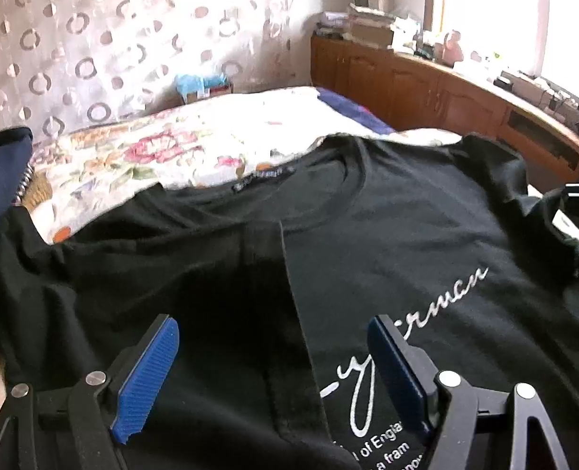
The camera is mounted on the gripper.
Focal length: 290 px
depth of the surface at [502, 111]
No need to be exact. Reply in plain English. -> Somewhere near 38 inches.
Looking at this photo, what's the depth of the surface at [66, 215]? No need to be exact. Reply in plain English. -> I'd say 24 inches.
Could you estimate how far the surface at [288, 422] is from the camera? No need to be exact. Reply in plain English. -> 5 inches from the camera.
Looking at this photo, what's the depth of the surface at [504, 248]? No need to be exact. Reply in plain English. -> The camera is 8 inches from the surface at [504, 248].
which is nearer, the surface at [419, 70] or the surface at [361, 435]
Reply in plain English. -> The surface at [361, 435] is closer to the camera.
